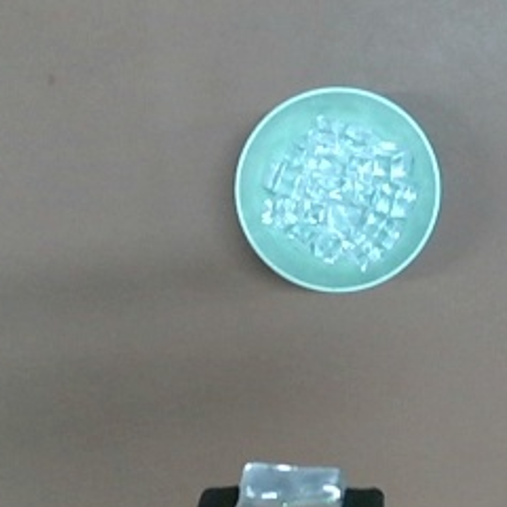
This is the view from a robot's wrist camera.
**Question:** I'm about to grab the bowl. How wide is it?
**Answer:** ~13.5 cm

